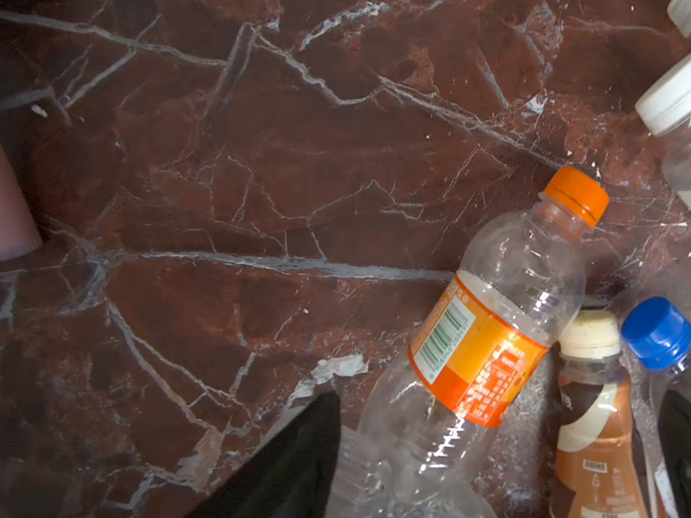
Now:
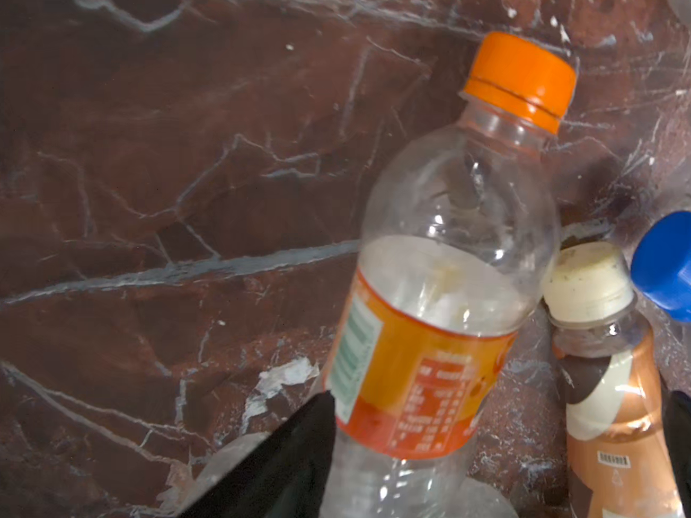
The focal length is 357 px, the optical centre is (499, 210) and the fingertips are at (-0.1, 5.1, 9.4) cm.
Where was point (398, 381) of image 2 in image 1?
[477, 358]
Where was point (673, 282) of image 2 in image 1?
[647, 339]
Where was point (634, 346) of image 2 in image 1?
[618, 383]
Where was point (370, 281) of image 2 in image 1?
[469, 289]
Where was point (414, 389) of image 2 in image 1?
[485, 366]
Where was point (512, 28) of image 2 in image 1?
[567, 162]
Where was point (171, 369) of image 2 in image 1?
[248, 341]
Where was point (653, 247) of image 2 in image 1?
[638, 315]
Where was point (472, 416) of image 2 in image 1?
[508, 403]
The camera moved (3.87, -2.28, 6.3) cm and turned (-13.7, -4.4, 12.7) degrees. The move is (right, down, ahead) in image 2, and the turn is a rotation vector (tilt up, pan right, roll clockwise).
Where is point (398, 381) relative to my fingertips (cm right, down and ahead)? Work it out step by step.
Same point in image 1: (477, 358)
Lens distortion: small
Without the rotation = (477, 358) rotated by (13.7, 4.4, -12.7) degrees = (527, 264)
Shift in x = 527 − 398 = 129 px
Pixels from centre = 527 − 499 = 28 px
Depth = (focal length × move right − pixels from centre × move ahead) ÷ shift = (357 × 3.87 − 28 × 6.3) ÷ 129 = (1381.59 − 176.4) ÷ 129 = 1205.19 ÷ 129 = 9.3 cm
Right of the camera ≈ -2.6 cm
Down from the camera ≈ 4.2 cm
From the fingertips = (right, down, depth) − fingertips = (-2.6, 4.2, 9.3) − (-0.1, 5.1, 9.4) = (-2.5, -0.9, -0.1) cm
Would the fingertips close on that exact spot? maybe
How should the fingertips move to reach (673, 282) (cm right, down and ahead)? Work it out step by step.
Same point in image 1: (647, 339)
Lens distortion: small, but non-square pixels can throw off triangulation
Depth by eye ≈ 10.8 cm
Right of the camera ≈ 5.3 cm
Down from the camera ≈ 2.0 cm
From the fingertips = (right, down, depth) − fingertips = (5.3, 2.0, 10.8) − (-0.1, 5.1, 9.4) = (5.4, -3.1, 1.4) cm
Would the fingertips close on that exact spot? no
